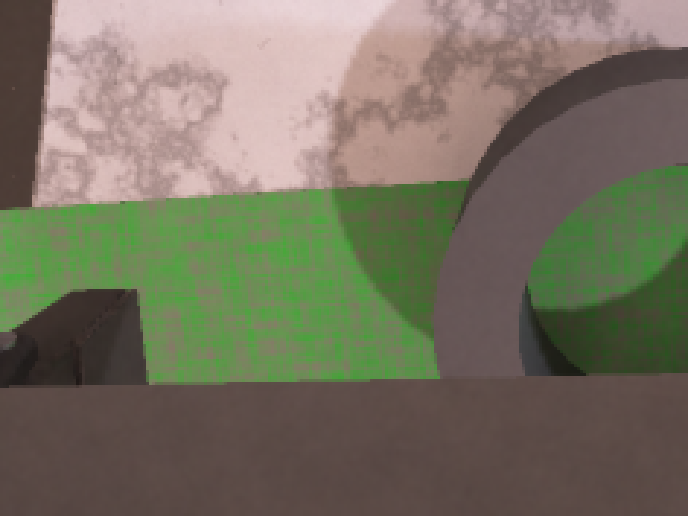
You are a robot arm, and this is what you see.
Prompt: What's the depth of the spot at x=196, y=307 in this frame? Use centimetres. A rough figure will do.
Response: It's roughly 31cm from the lens.

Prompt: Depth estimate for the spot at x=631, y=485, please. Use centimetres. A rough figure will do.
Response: Maybe 6cm.

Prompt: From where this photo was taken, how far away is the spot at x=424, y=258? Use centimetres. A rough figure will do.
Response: Around 30cm.

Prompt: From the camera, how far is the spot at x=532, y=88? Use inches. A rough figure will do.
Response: The camera is 11in from the spot at x=532, y=88.

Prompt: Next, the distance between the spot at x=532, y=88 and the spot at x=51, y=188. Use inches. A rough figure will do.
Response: It's about 5in.

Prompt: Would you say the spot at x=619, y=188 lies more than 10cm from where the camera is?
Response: yes

